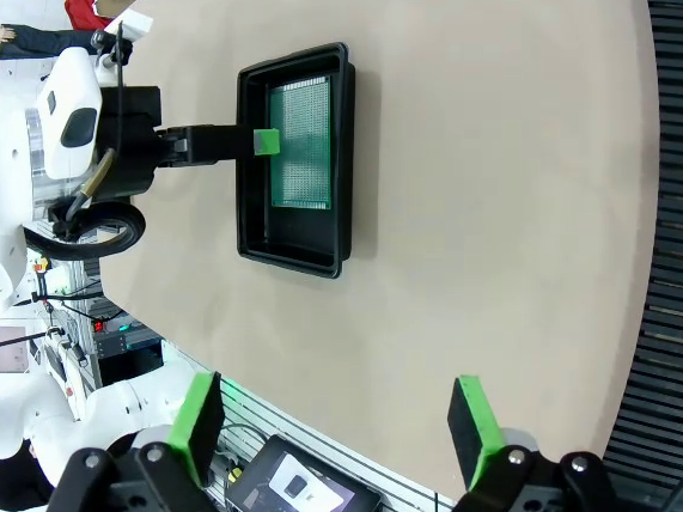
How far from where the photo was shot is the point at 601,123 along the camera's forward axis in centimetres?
22.3

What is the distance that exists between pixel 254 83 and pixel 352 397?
0.323 metres

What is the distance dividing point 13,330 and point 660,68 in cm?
295.7

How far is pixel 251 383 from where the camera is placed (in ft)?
1.644

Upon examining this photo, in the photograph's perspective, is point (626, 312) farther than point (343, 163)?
No

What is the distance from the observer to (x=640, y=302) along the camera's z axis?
21.9 centimetres

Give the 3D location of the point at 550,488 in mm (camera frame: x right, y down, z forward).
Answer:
(50, 55, 83)

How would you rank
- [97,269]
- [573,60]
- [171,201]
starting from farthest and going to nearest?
[97,269], [171,201], [573,60]

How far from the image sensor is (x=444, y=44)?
0.932ft

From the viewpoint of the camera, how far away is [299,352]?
17.13 inches

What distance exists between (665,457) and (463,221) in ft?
0.713

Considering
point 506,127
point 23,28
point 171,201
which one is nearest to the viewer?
point 506,127

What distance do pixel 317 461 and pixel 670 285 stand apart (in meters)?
0.605

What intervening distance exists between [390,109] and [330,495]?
56.0 centimetres

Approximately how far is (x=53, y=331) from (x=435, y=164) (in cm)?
241.8

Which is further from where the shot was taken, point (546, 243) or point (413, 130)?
point (413, 130)

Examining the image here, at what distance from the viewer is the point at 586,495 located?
0.074 m

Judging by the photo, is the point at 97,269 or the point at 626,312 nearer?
the point at 626,312

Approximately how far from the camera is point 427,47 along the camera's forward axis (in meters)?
0.293

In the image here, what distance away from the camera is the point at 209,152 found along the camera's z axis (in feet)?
1.051

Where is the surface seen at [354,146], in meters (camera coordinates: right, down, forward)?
(0.011, -0.092, 0.353)

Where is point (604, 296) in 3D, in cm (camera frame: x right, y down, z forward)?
(16.8, 2.5, 23.6)

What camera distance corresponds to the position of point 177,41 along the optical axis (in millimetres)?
525
